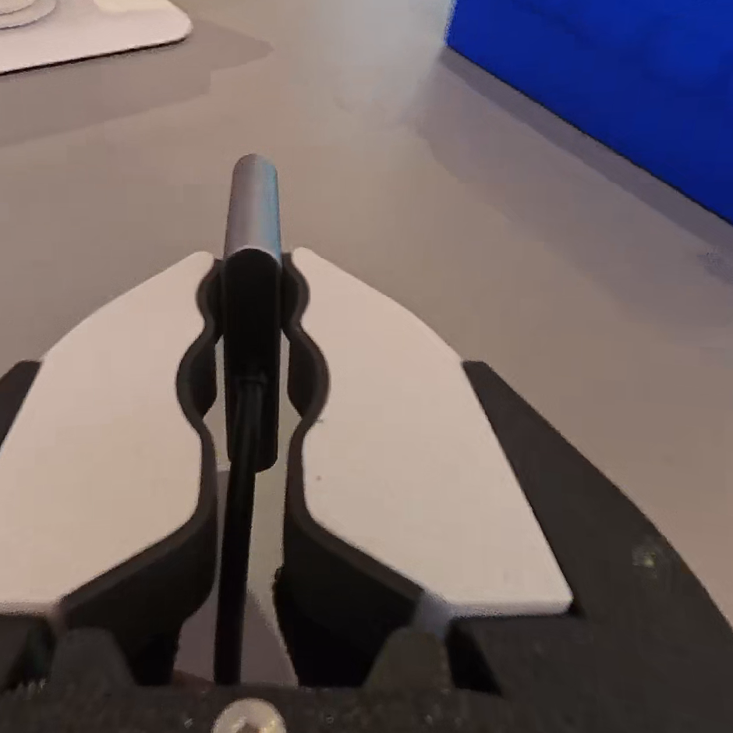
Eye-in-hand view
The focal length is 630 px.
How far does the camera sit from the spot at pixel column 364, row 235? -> approximately 29.7cm
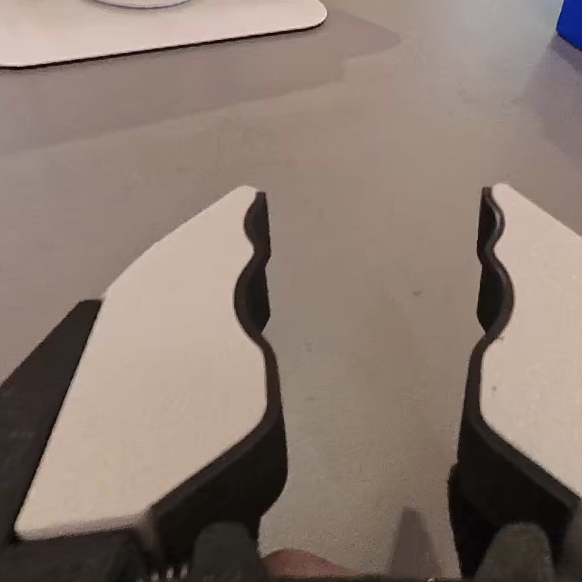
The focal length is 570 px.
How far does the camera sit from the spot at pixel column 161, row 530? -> approximately 6.8cm
